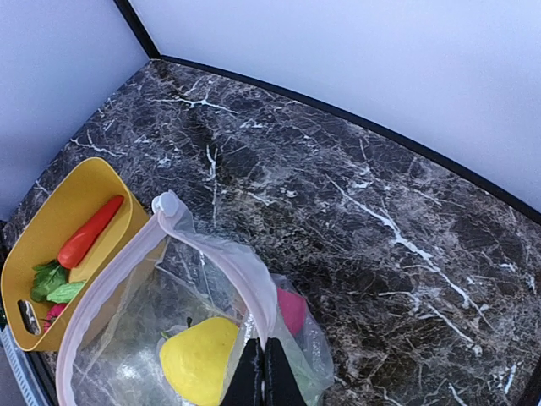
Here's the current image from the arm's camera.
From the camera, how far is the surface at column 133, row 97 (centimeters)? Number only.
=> 68.6
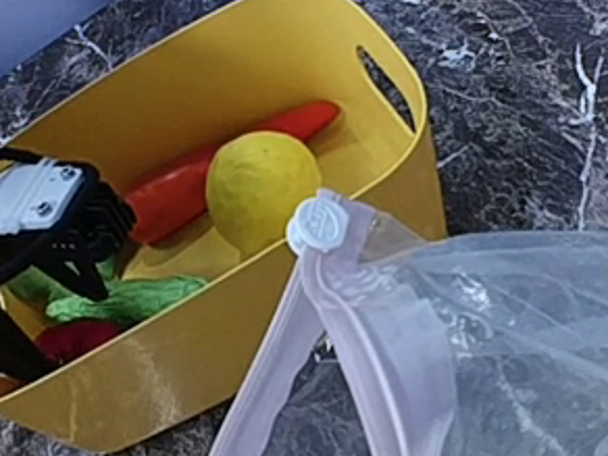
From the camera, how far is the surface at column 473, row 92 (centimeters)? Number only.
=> 50.0
